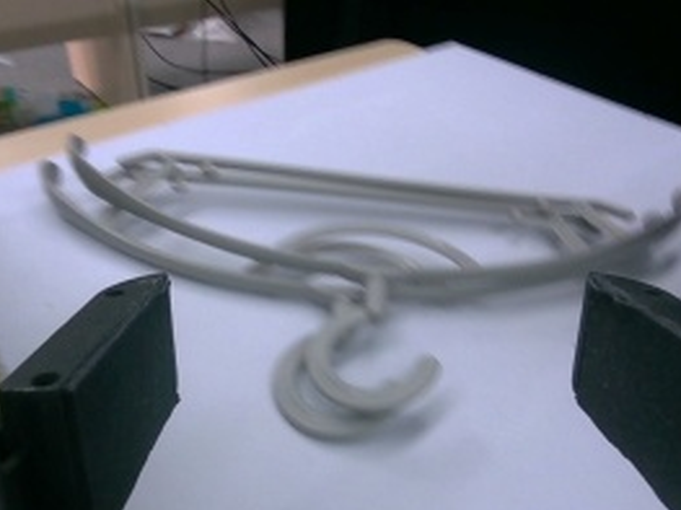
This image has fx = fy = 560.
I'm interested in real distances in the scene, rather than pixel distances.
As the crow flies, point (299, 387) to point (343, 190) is 175 mm.
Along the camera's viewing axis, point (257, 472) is 243 mm out.
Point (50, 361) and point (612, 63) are 1111 mm apart.
